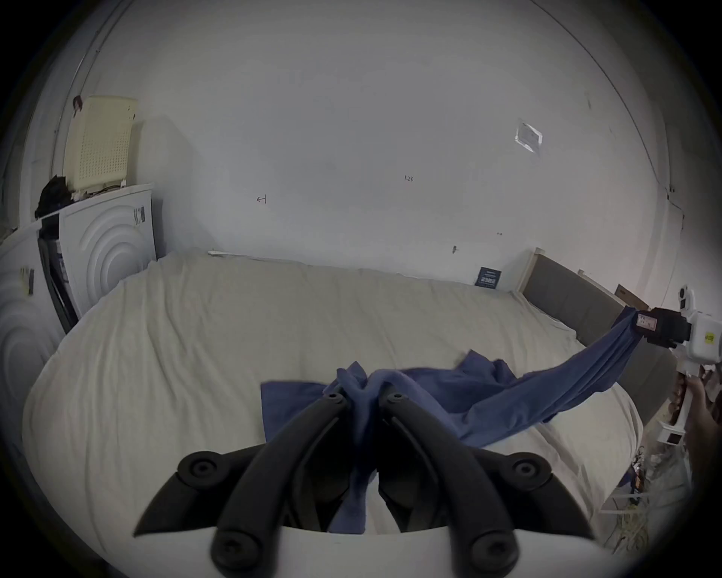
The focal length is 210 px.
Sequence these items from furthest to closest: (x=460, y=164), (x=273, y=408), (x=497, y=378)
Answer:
1. (x=460, y=164)
2. (x=497, y=378)
3. (x=273, y=408)

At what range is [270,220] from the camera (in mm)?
901

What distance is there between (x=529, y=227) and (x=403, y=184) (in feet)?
2.836

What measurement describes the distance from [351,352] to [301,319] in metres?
0.167

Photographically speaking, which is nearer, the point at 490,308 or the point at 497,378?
the point at 497,378

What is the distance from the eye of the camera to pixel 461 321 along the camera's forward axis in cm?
70.5

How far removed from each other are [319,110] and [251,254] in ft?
2.439

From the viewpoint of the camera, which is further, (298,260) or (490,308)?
(298,260)

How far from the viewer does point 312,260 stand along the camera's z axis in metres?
1.008

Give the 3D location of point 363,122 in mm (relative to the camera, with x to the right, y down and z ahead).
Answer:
(9, -720, 743)

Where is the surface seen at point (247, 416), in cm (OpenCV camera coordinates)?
(-18.8, 20.9, 28.3)

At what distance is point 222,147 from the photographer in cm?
70.8

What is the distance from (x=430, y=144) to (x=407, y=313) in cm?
77.0

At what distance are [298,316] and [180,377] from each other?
0.338 m

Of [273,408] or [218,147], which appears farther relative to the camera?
[218,147]

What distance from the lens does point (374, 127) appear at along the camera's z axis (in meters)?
0.755

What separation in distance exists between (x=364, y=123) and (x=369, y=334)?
856mm

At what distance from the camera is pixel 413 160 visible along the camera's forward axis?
0.837 m

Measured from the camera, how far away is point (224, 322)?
0.464 meters

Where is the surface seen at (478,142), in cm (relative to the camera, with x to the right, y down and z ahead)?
(58.3, -73.2, 79.9)

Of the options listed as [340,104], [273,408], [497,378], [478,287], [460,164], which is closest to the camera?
[273,408]

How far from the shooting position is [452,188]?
90.7cm

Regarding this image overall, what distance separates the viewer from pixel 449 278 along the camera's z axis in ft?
3.704
